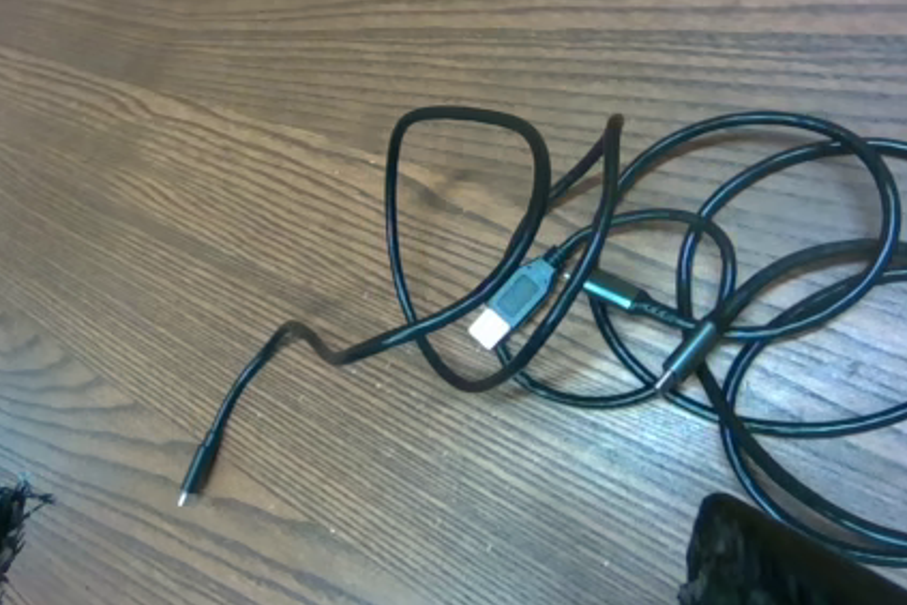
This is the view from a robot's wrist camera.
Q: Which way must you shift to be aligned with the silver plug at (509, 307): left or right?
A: Right
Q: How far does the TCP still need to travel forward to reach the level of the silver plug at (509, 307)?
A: 17.3cm
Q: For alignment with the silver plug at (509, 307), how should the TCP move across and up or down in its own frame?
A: Right 6.0cm, down 5.6cm
